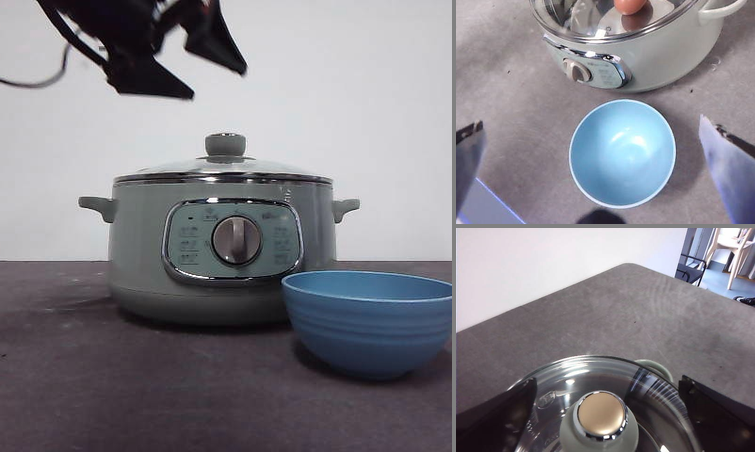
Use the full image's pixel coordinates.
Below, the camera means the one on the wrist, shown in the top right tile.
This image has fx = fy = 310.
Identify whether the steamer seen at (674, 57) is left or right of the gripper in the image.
right
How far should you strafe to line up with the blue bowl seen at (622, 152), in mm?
right 33 mm
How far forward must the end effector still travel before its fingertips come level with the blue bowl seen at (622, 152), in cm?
21.1 cm
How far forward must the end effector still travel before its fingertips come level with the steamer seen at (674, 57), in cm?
22.4 cm
